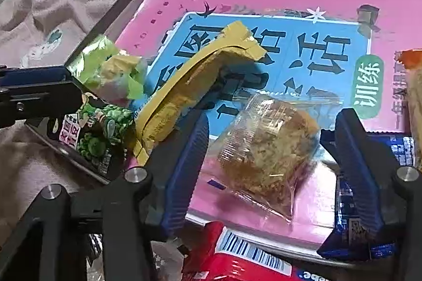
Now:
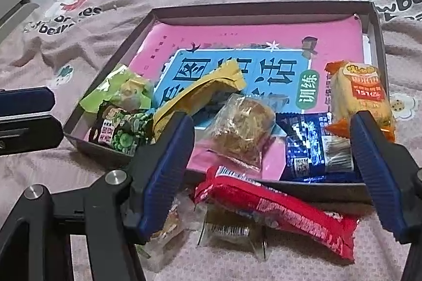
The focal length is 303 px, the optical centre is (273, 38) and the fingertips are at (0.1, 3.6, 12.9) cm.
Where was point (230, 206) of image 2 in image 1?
out of view
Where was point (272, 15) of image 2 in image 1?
out of view
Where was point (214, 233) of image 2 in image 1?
out of view
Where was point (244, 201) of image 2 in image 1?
out of view
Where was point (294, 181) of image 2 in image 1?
[346, 260]
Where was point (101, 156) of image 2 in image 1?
[69, 163]
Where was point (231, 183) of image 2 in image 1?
[240, 274]
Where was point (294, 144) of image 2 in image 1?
[348, 191]
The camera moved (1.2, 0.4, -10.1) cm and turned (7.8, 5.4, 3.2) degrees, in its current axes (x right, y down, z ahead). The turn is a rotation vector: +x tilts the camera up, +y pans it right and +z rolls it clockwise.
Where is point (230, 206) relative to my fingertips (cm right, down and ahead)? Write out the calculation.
Same point in image 1: out of view, so can't triangulate
Depth ~ 16.5 cm
Right of the camera ~ -2.7 cm
Down from the camera ~ 10.4 cm
From the fingertips = (right, down, depth) - fingertips = (-2.7, 10.4, 16.5) - (0.1, 3.6, 12.9) = (-2.8, 6.8, 3.6) cm
If I closed now, would that point be between the fingertips? no
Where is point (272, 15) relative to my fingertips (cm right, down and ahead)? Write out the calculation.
Same point in image 1: out of view, so can't triangulate
Depth ~ 37.8 cm
Right of the camera = (x - centre x) * depth / focal length = (272 - 273) * 37.8 / 303 = -0.1 cm
Down from the camera = (y - centre y) * depth / focal length = (15 - 38) * 37.8 / 303 = -2.9 cm
From the fingertips = (right, down, depth) - fingertips = (-0.1, -2.9, 37.8) - (0.1, 3.6, 12.9) = (-0.2, -6.5, 24.9) cm
If I closed now, would that point be between the fingertips? no
